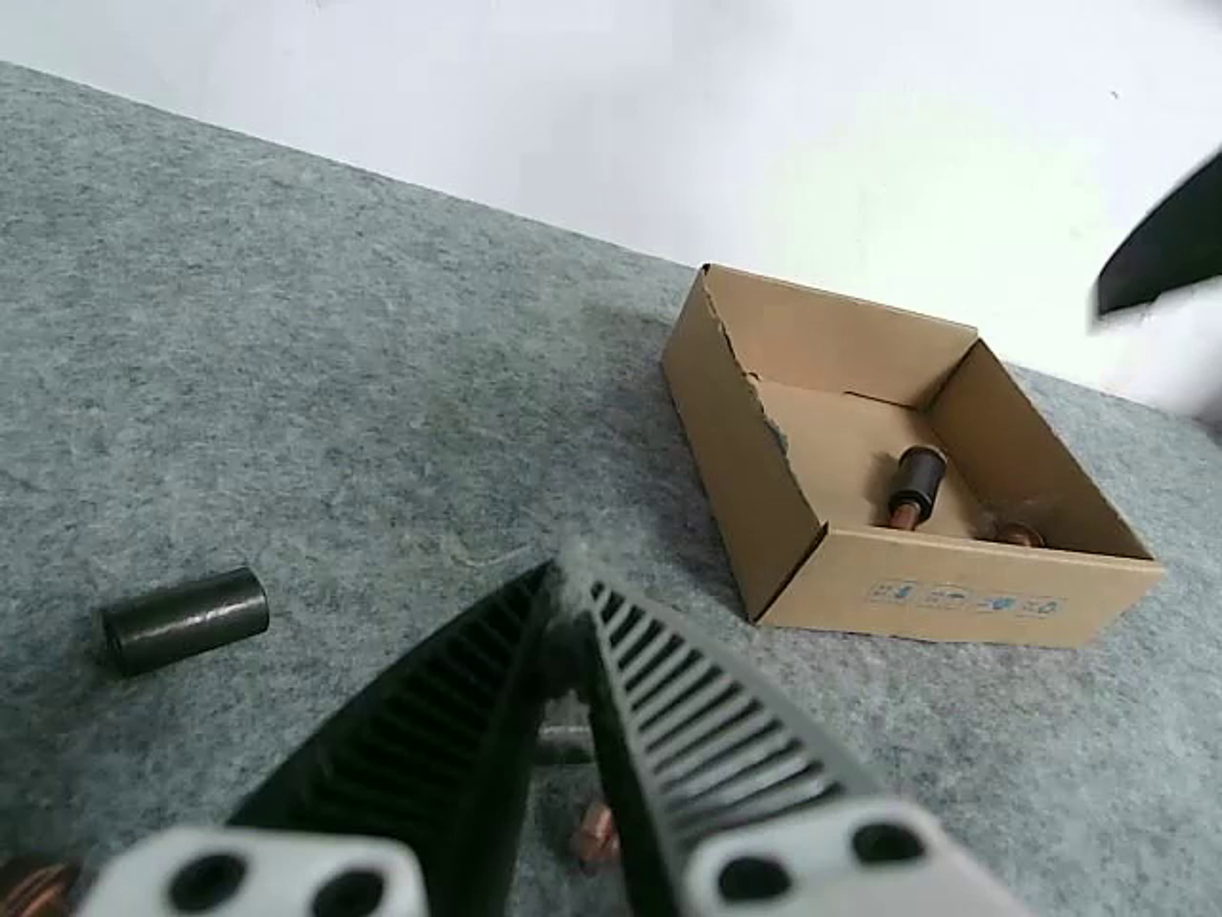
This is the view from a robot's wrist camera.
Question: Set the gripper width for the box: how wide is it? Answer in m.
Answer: 0.181 meters

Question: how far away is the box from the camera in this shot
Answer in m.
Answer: 0.267 meters

